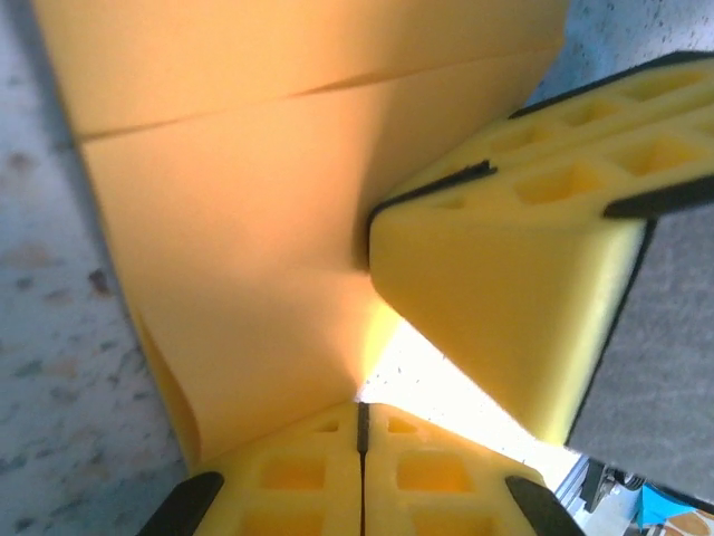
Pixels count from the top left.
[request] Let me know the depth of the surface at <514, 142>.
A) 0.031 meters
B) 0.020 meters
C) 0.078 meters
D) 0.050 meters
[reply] C
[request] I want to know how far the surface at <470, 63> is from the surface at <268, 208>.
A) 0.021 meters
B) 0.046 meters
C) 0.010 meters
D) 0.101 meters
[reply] B
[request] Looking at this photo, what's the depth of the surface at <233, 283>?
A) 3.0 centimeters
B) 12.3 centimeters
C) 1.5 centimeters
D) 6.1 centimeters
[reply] D
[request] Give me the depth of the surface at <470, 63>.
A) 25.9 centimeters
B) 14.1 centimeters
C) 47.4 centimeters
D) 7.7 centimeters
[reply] D
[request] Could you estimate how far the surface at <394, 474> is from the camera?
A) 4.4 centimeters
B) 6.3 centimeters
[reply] B
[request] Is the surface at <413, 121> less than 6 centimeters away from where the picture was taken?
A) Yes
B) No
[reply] B
